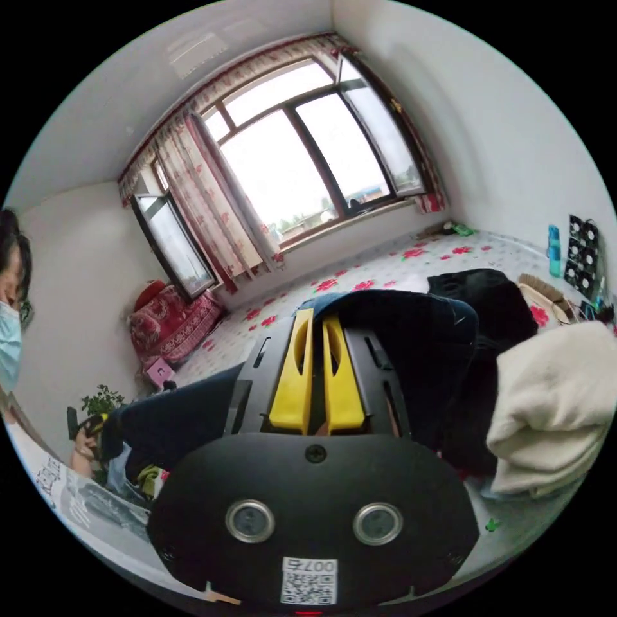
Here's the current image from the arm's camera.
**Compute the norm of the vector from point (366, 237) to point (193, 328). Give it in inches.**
It comes to 76.5 inches.

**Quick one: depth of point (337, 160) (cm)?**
I'd say 146.3 centimeters.

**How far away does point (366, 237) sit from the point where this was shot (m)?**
Maybe 1.580 meters.

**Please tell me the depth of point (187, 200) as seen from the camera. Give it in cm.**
The depth is 143.7 centimeters.

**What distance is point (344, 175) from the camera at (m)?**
Roughly 1.540 meters.

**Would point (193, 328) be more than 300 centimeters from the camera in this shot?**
No

